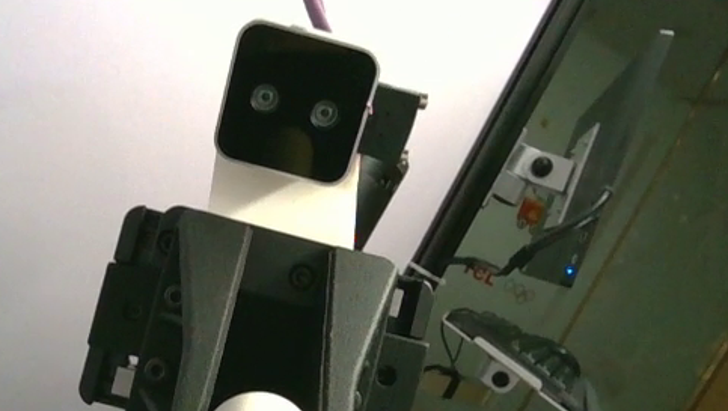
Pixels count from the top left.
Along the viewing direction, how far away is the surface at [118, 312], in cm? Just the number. 18.3
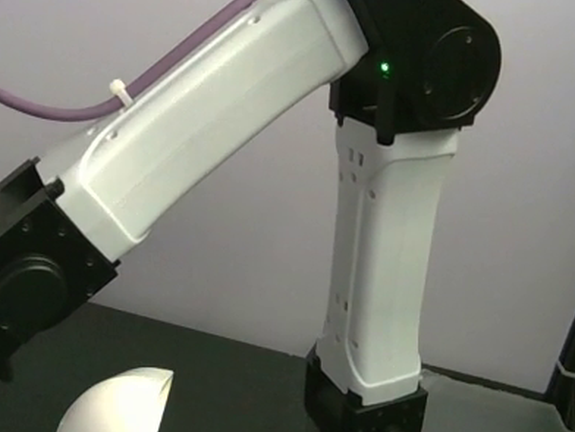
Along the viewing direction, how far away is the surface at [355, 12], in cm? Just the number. 32.5
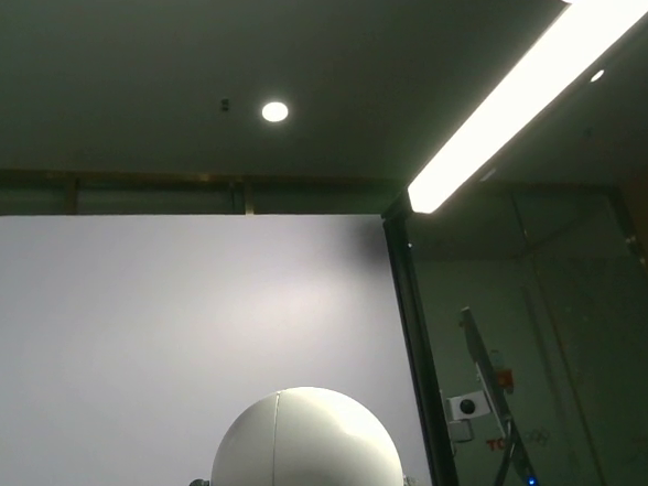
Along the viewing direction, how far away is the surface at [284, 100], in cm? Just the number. 211.6
